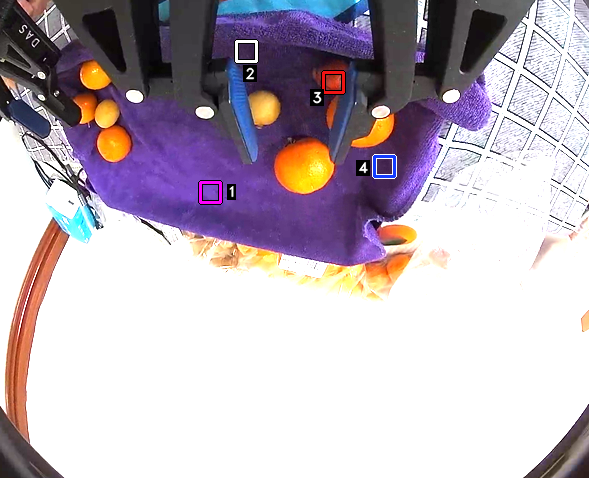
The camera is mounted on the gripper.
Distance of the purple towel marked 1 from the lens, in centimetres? 24.3 centimetres
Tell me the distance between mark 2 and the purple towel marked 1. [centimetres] 15.7 centimetres
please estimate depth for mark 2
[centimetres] 11.5 centimetres
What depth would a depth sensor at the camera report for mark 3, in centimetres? 11.1 centimetres
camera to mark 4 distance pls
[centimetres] 15.8 centimetres
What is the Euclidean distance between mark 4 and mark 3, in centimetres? 7.3 centimetres
